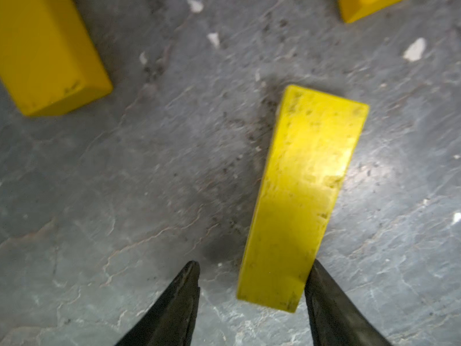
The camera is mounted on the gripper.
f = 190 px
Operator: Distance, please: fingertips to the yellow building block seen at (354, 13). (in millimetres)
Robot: approximately 107 millimetres
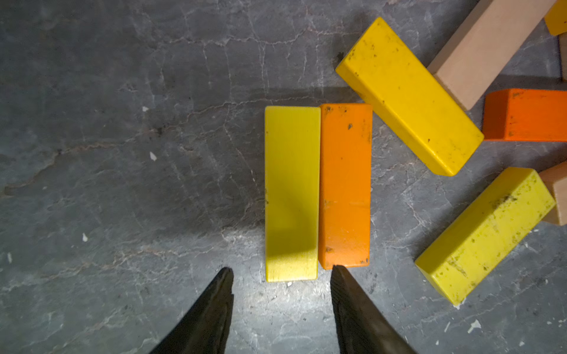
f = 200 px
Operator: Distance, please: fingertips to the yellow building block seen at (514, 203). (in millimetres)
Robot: approximately 147 millimetres
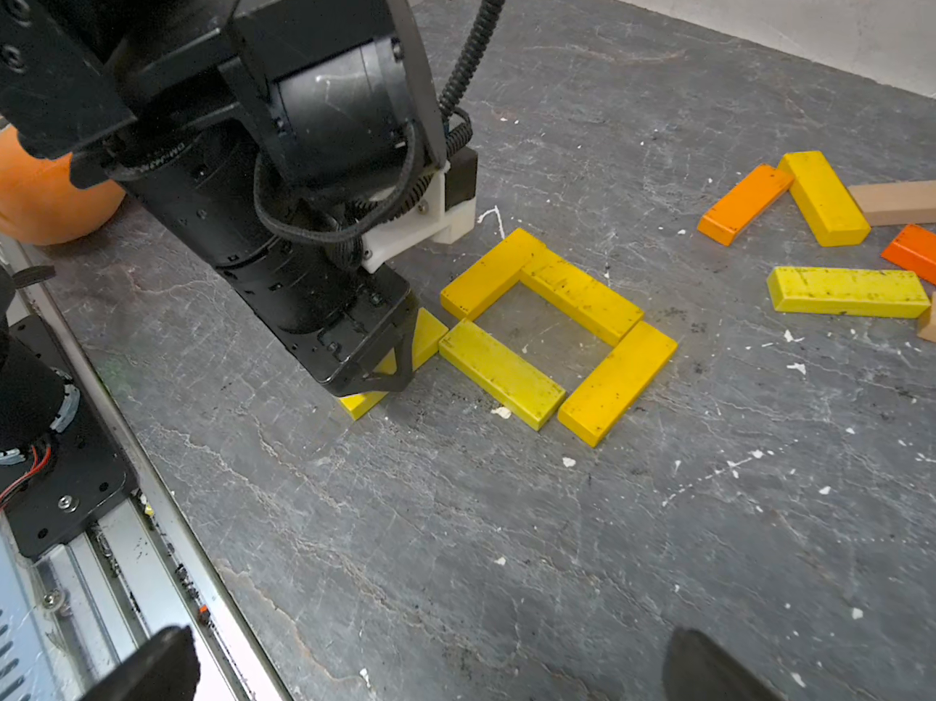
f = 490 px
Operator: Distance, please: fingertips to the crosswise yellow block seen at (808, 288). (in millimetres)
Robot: approximately 370 millimetres
